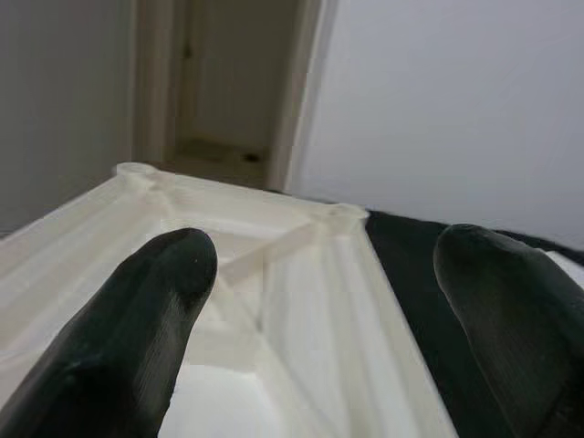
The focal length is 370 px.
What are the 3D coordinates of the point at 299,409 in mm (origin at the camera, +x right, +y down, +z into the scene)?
(1, 116, 216)

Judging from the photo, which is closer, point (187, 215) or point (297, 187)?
point (187, 215)

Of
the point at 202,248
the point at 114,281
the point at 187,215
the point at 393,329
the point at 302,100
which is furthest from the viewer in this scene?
the point at 302,100

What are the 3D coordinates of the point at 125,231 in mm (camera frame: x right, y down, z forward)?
(-181, 17, 382)

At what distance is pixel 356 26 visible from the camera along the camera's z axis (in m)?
0.59

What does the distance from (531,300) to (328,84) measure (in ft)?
1.98

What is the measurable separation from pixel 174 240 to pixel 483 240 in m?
0.07

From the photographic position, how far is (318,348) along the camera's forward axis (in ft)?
0.91

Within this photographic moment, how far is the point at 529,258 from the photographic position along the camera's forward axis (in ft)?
0.23

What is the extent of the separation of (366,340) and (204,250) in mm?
212

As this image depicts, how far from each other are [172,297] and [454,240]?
0.221 feet

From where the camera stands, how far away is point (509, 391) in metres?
0.07

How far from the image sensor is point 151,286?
6.7 cm

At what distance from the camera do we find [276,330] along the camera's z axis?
0.929ft

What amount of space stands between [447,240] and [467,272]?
0.041ft

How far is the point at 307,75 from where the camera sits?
0.62m

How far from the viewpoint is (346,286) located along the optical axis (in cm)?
34.4

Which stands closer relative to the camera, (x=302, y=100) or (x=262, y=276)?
(x=262, y=276)

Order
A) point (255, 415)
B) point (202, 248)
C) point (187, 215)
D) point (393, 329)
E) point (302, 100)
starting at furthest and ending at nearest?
point (302, 100) > point (187, 215) > point (393, 329) > point (255, 415) > point (202, 248)

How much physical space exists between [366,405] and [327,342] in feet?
0.23

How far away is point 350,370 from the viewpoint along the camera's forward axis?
24.7 cm

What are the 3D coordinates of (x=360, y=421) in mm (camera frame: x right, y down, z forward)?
(36, 117, 206)
